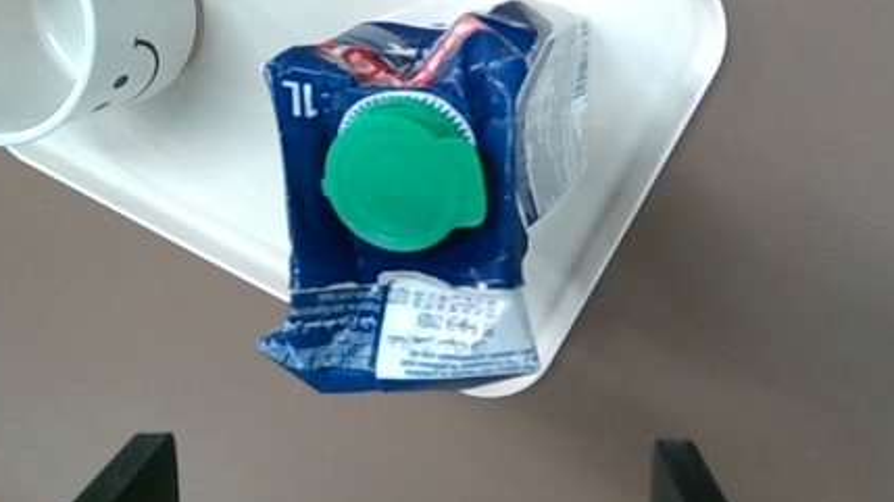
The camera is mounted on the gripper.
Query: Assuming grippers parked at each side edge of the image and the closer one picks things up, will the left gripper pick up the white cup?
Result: yes
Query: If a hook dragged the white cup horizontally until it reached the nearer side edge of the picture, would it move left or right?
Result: left
